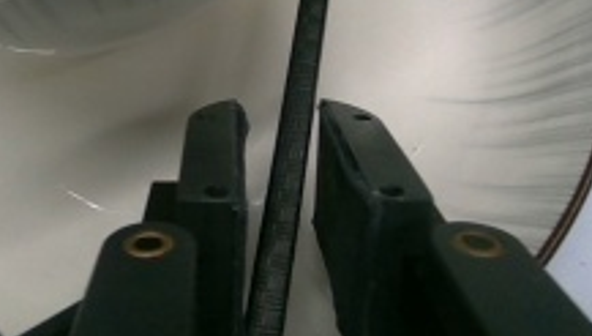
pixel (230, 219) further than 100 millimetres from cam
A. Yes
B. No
B.
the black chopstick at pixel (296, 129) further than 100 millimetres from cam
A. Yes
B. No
B.
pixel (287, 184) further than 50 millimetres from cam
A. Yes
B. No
A.
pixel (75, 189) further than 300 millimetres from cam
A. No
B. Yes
A.
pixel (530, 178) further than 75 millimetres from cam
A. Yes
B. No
A.
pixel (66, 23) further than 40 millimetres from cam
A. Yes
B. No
A.
